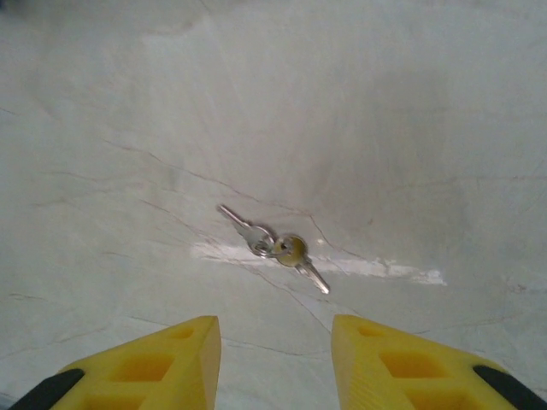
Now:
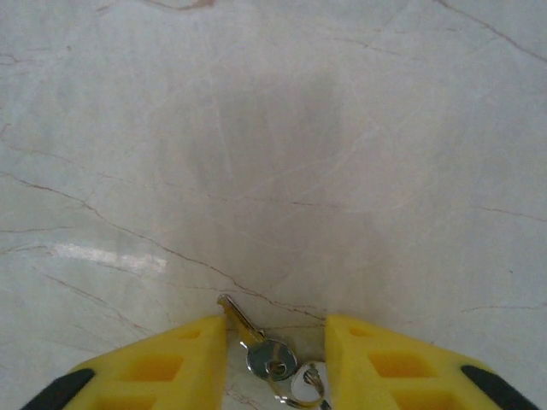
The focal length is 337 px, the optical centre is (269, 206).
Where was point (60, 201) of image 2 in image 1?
[140, 155]
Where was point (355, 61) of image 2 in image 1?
[272, 36]
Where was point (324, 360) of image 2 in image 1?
[299, 239]
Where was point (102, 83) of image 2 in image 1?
[149, 85]
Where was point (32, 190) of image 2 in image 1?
[127, 152]
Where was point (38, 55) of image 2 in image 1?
[120, 79]
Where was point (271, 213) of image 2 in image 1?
[245, 141]
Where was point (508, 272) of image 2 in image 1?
[413, 157]
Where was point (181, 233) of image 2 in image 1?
[200, 163]
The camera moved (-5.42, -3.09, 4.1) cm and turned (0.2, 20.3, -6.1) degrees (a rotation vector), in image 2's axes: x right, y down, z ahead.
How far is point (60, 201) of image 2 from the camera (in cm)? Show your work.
In image 1: (140, 155)
Lens distortion: small
With the camera's turn undone = (140, 155) rotated by (-0.2, -20.3, 6.1) degrees = (-18, 120)
Shift in y = 120 - 201 = -81 px
Pixels from centre = 120 - 206 = -86 px
Depth = (focal length * move down - pixels from centre * move ahead) / shift = (337 * (-3.09) - (-86) * 4.1) / (-81) = (-1041.33 - (-352.6)) / (-81) = -688.73 / (-81) = 8.5 cm
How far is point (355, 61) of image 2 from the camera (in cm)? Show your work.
In image 1: (272, 36)
Lens distortion: small
With the camera's turn undone = (272, 36) rotated by (-0.2, -20.3, 6.1) degrees = (168, 23)
Shift in x = 168 - 355 = -187 px
Pixels from centre = 168 - 269 = -101 px
Depth = (focal length * move right - pixels from centre * move ahead) / shift = (337 * (-5.42) - (-101) * 4.1) / (-187) = (-1826.54 - (-414.1)) / (-187) = -1412.44 / (-187) = 7.6 cm
